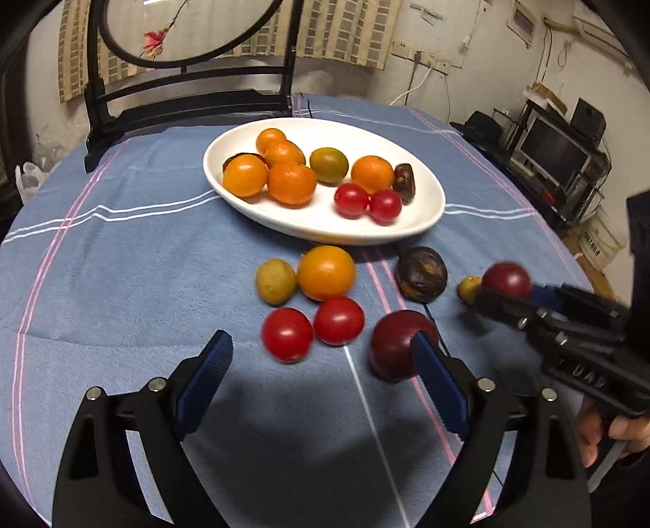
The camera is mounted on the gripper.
- In standard pixel coordinates, does the dark wrinkled fruit at (421, 274) have a smaller x-coordinate than the yellowish fruit at (275, 282)?
[1] yes
[2] no
- 2
- Which edge of the image, left or right, should be trimmed inward to remove the yellowish fruit at (275, 282) while keeping the small yellow fruit at (469, 289)?
[1] left
[2] right
- 1
